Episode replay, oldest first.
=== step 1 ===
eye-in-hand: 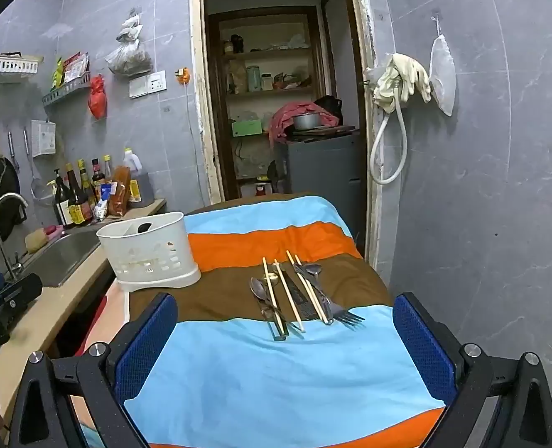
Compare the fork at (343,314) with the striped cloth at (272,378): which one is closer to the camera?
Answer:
striped cloth
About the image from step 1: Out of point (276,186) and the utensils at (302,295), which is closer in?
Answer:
utensils at (302,295)
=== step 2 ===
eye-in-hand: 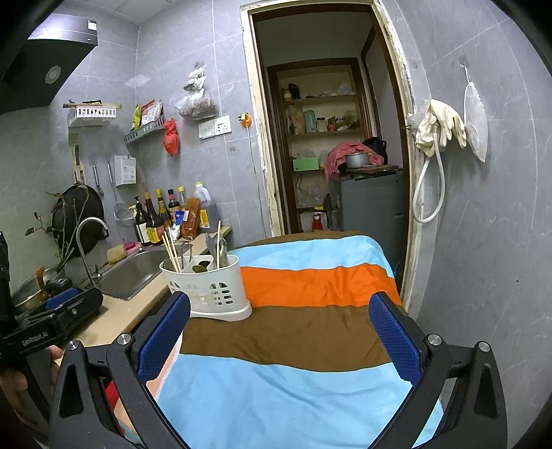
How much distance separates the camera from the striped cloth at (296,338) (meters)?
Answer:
0.34
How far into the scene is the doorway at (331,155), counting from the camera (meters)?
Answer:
1.87
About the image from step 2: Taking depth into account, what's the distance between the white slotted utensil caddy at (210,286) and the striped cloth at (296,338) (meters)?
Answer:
0.19
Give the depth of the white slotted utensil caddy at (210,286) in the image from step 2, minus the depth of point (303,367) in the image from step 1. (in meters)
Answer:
0.12
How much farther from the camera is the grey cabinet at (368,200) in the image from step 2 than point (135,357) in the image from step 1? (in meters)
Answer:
1.19
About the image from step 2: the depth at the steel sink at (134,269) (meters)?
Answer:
0.83
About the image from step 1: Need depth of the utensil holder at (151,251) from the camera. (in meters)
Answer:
0.41
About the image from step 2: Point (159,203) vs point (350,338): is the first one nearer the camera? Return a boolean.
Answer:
False
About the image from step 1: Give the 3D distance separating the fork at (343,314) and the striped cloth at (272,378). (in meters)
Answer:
0.14
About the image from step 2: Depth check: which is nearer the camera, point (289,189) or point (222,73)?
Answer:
point (222,73)
